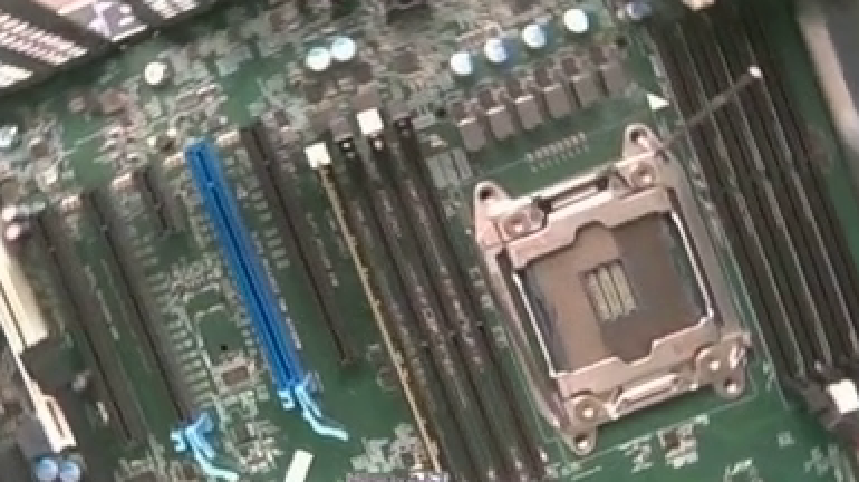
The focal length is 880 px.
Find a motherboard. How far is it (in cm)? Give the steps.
Pixel: (485, 206)
Edges: (34, 472), (837, 150)
Apparent span = sqrt((837 - 34)^2 + (472 - 150)^2) = 865 px
Actual span ≈ 31.1 cm
Depth = focal length * actual span / apparent span = 880 * 31.1 / 865 = 31.6 cm
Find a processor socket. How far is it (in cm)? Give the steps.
Pixel: (603, 266)
Edges: (570, 179), (655, 404)
Apparent span = sqrt((655 - 570)^2 + (404 - 179)^2) = 241 px
Actual span ≈ 8.6 cm
Depth = focal length * actual span / apparent span = 880 * 8.6 / 241 = 31.4 cm
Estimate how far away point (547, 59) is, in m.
0.31
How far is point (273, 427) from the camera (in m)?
0.32
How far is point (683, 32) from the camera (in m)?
0.31
